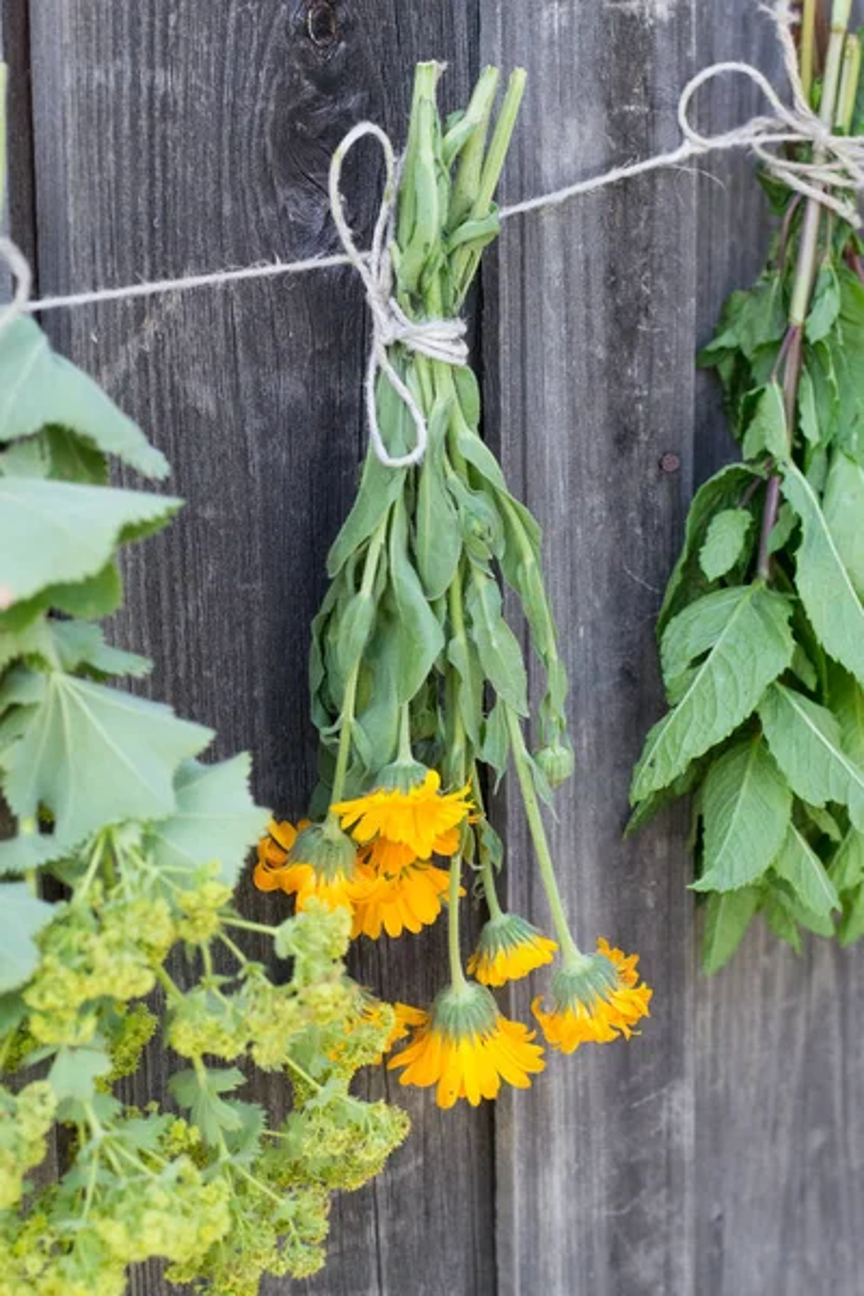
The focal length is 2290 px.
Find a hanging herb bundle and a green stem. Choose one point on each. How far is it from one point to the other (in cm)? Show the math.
Hanging herb bundle: at (446, 668), depth ~ 70.5 cm
Green stem: at (357, 666), depth ~ 68.6 cm
Difference in the image plane ~ 2.7 cm
Depth difference = 70.5 - 68.6 = 1.9 cm
Total distance = sqrt(difference in the image plane**2 + depth difference**2) = sqrt(2.7**2 + 1.9**2) = 3.3 cm
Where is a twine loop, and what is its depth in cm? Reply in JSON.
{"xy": [387, 303], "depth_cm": 69.8}
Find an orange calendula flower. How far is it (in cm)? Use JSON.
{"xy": [467, 1048], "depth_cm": 71.5}
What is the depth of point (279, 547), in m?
0.748
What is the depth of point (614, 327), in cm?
79.3
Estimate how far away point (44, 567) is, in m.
0.577
